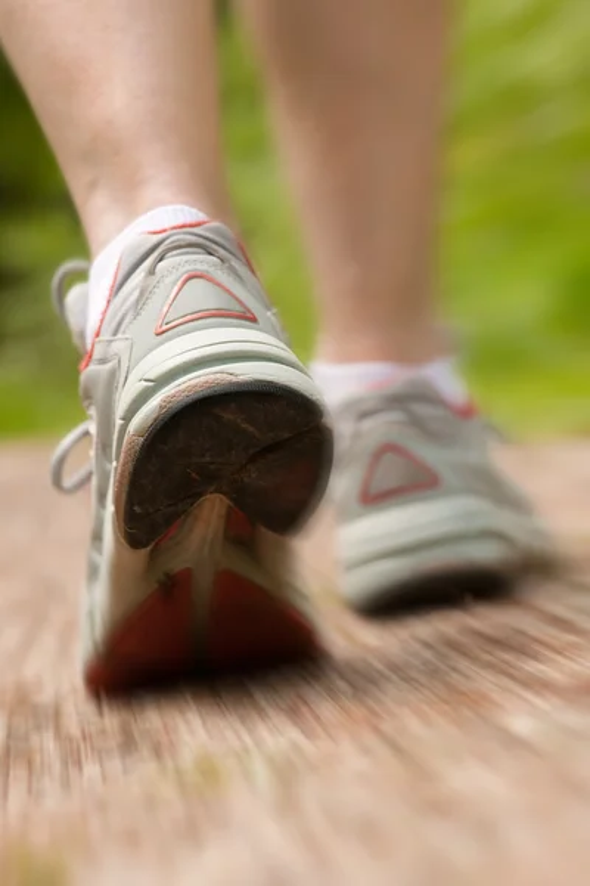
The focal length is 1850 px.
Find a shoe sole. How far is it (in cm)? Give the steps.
Location: (214, 530)
Opposite edges: (176, 678), (255, 383)
Size in the image = √((255 - 176)² + (678 - 383)²) = 305 px
True size ≈ 11.3 cm
Distance from the camera = focal length × true size / size in the image = 1850 × 11.3 / 305 = 68.5 cm
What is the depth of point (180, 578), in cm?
70.0
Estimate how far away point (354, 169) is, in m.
0.948
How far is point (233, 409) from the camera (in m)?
0.637
